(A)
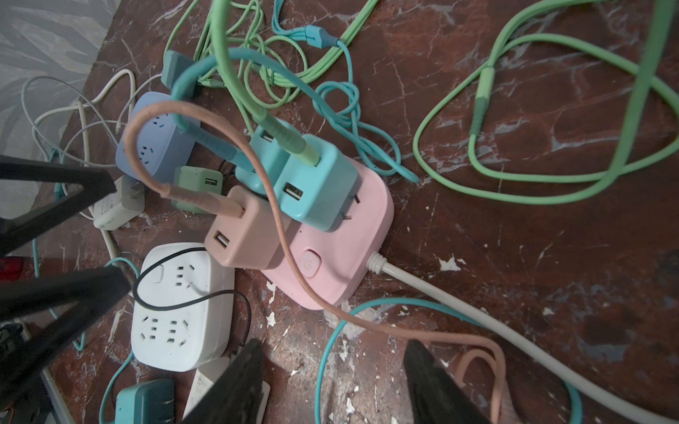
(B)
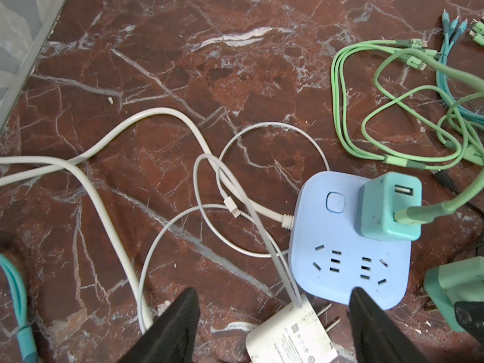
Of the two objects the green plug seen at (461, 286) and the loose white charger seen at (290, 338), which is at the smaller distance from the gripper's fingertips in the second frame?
the loose white charger

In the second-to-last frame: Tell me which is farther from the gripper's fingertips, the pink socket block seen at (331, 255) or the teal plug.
the teal plug

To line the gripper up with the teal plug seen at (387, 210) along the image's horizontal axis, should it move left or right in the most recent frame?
right

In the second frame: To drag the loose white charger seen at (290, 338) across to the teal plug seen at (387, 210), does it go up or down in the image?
up

